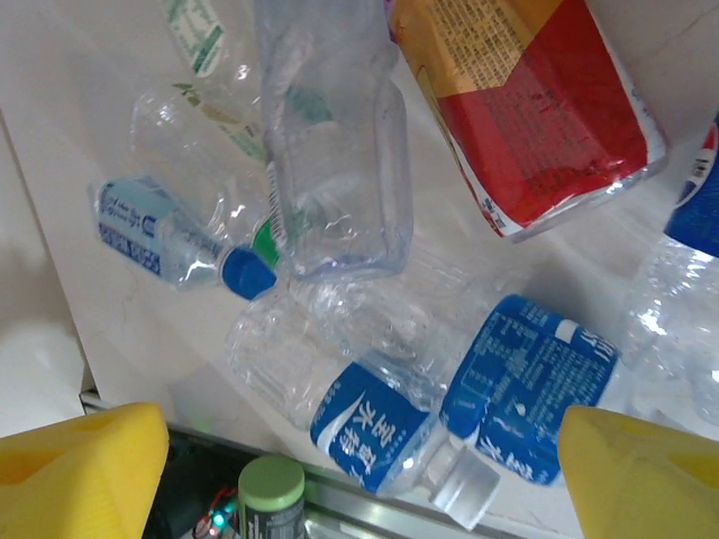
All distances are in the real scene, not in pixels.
Distance (the spot at (427, 268), the spot at (33, 378))	0.613 m
lens-to-spot at (427, 268) distance	0.230 m
real distance the spot at (467, 502) to the spot at (566, 80)	0.178 m
farther from lens, the spot at (33, 378) or the spot at (691, 24)	the spot at (33, 378)
the spot at (691, 24) → the spot at (694, 378) length	0.118 m
the spot at (694, 378) distance from viewpoint	0.146 m
range to the spot at (566, 80)	0.124 m
